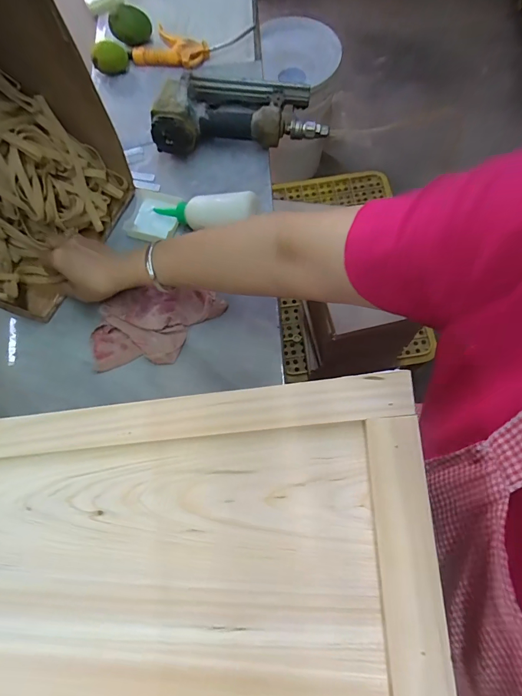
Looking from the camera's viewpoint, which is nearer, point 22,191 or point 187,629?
point 187,629

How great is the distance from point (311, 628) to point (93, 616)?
5.01 inches

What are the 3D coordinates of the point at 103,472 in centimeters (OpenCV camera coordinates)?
(-10.2, 8.1, 22.4)

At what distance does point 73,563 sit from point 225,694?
0.375 feet

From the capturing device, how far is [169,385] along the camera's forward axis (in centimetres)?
46.8

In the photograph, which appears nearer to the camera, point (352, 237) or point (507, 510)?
point (507, 510)

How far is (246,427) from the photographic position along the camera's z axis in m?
0.21

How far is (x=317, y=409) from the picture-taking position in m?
0.21

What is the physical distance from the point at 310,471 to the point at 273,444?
27 millimetres

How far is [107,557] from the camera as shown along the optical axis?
20.7 cm

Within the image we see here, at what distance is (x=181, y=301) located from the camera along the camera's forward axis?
0.50 meters

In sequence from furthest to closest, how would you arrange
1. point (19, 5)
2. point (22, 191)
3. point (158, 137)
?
point (158, 137), point (22, 191), point (19, 5)

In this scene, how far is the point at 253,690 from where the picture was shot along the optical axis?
0.17 metres

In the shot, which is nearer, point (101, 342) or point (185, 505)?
point (185, 505)

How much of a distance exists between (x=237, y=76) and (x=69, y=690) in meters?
0.77

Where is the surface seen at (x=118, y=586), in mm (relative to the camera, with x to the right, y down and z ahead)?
(-85, 142, 201)

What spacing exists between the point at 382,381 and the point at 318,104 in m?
1.26

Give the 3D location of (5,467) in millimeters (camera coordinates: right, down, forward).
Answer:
(-172, 81, 234)

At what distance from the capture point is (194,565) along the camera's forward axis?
19.8 centimetres

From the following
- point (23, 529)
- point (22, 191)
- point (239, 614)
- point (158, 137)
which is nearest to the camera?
point (239, 614)

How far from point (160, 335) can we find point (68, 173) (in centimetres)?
25.7

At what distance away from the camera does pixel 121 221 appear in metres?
0.55

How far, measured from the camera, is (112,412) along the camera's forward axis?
0.23m
